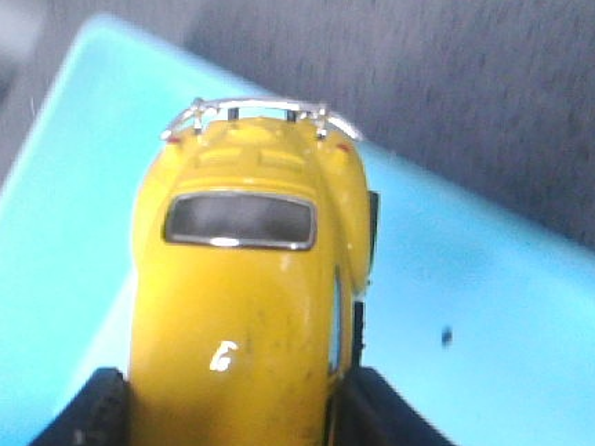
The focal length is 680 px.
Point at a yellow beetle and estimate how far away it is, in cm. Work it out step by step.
Position in the image: (254, 216)
Endpoints: (131, 353), (348, 366)
Span in the image = sqrt((348 - 131)^2 + (366 - 353)^2) = 217 px
Actual span: about 3.5 cm
Depth = focal length * actual span / span in the image = 680 * 3.5 / 217 = 11.0 cm
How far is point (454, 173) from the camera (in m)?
0.305
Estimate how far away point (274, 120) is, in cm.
12.5
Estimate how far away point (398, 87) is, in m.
0.326
